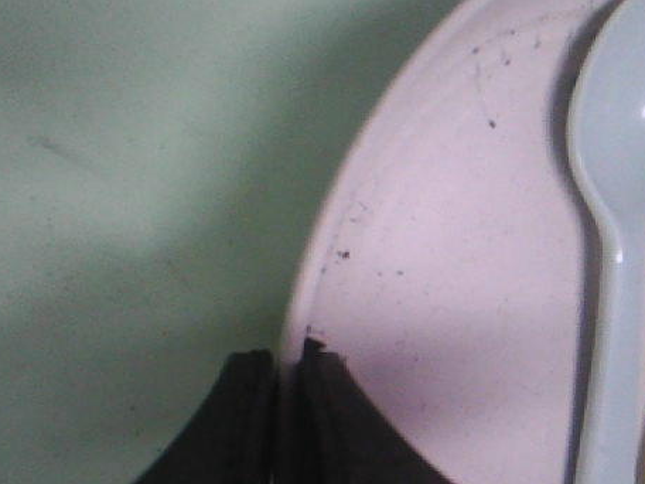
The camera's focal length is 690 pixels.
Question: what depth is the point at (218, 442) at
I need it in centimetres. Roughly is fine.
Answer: roughly 9 centimetres

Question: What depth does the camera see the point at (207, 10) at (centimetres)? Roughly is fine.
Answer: roughly 18 centimetres

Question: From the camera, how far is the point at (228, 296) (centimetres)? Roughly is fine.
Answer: roughly 17 centimetres

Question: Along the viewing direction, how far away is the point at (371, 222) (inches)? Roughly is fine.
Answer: roughly 6 inches

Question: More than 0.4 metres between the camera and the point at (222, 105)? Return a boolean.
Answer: false

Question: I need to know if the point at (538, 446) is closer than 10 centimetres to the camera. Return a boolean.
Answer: false

